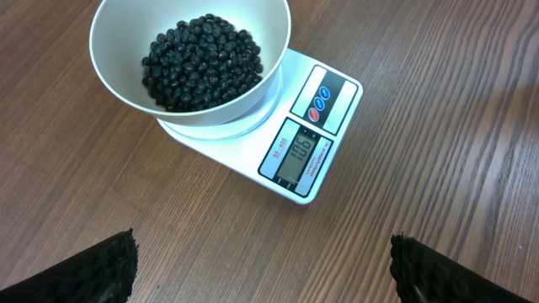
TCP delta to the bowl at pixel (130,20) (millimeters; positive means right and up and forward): -133, +71, +216
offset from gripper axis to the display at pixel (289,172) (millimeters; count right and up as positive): +19, -67
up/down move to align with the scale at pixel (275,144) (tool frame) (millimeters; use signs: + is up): -43
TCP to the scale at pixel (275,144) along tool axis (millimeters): 183
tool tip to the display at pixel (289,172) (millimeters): 179
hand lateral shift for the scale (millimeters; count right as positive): +6
